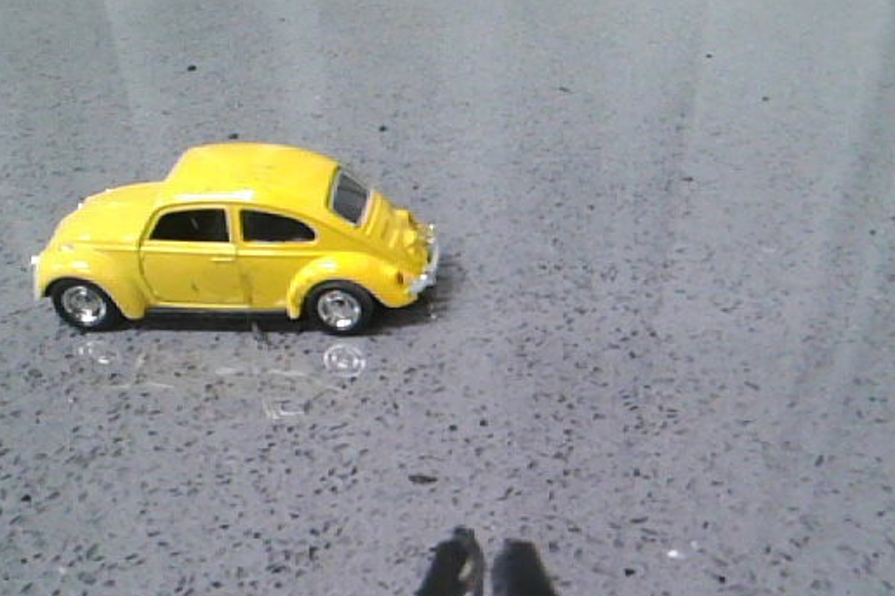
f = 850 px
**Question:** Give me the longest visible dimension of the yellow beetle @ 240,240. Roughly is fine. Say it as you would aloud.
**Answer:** eleven centimetres

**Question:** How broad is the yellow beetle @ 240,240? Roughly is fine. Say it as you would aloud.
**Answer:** five centimetres

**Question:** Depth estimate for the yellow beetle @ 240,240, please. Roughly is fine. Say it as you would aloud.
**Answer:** twenty-two centimetres

